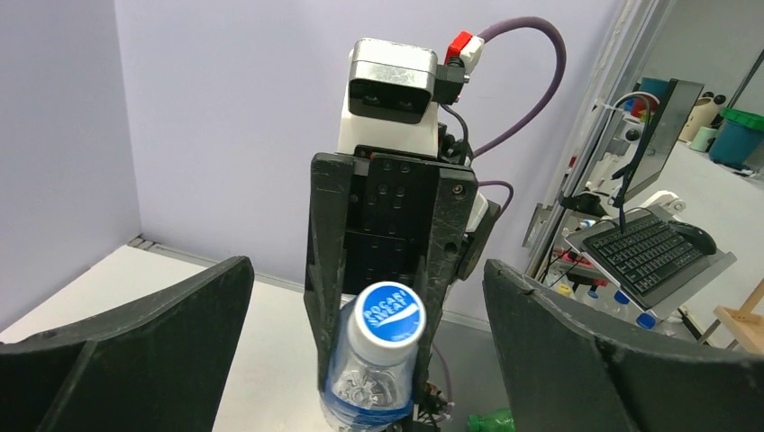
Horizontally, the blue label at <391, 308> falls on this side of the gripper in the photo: right
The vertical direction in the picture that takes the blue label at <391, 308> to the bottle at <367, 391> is down.
